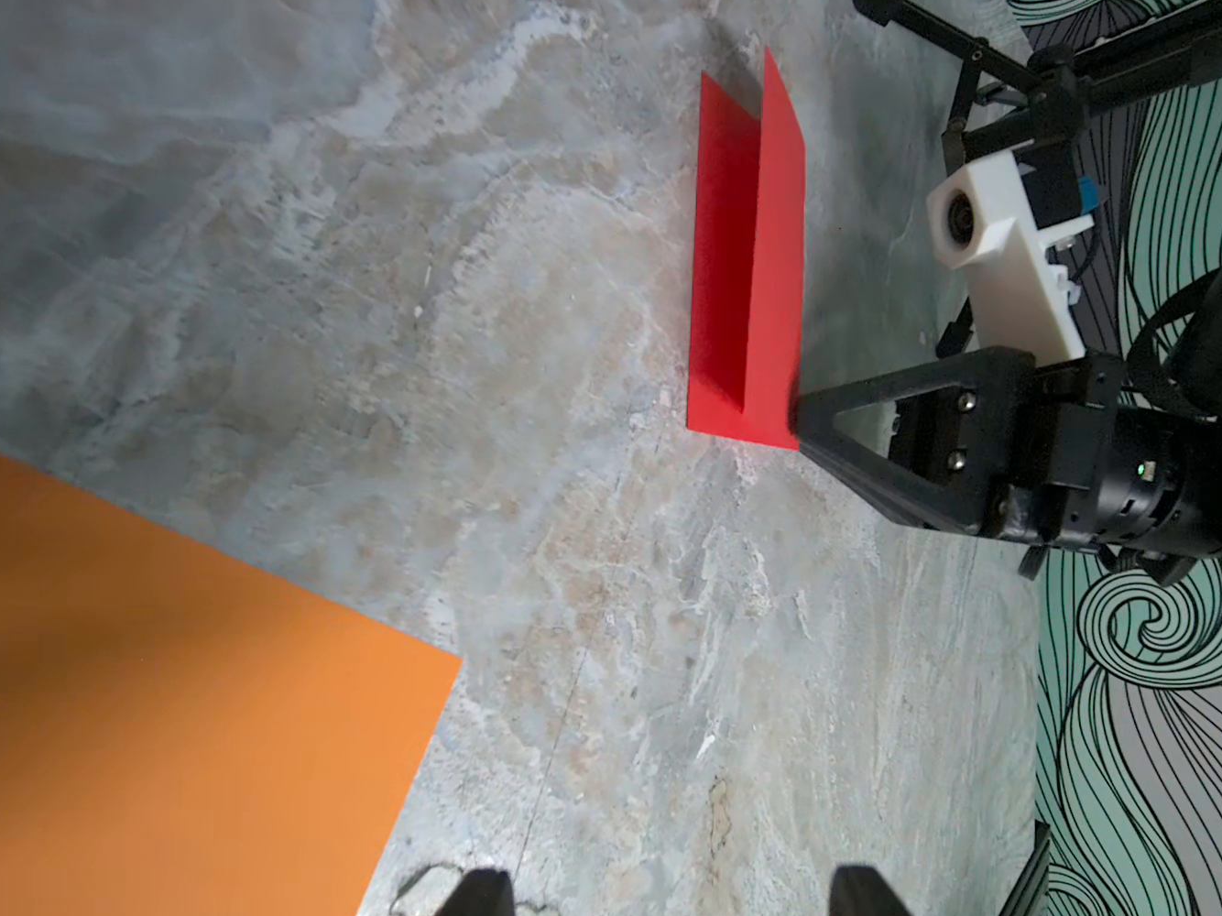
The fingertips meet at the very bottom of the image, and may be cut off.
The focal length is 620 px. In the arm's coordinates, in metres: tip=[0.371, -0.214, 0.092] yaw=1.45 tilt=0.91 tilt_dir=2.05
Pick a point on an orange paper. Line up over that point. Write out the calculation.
Orange paper: at (117, 738)
Going straight down, the gripper lands at: (422, 765)
Gap right in the image ~ -0.058 m
Gap up in the image ~ 0.018 m
Image right, in the arm's axes = (cos(yaw), sin(yaw)) = (cos(1.45), sin(1.45)) = (0.121, 0.993)
Image up, in the arm's axes = (-sin(yaw), cos(yaw)) = (-0.993, 0.121)
Move = gap right * image right + gap up * image up = -0.058 * (0.121, 0.993) + 0.018 * (-0.993, 0.121) = (-0.025, -0.055) m
New position = tip + move = (0.371, -0.214) + (-0.025, -0.055) = (0.346, -0.269) m
Distance to move = sqrt((-0.025)**2 + (-0.055)**2) = 0.060 m
Lined up before the move (within 0.02 m)? 0.060 >= 0.02, so no
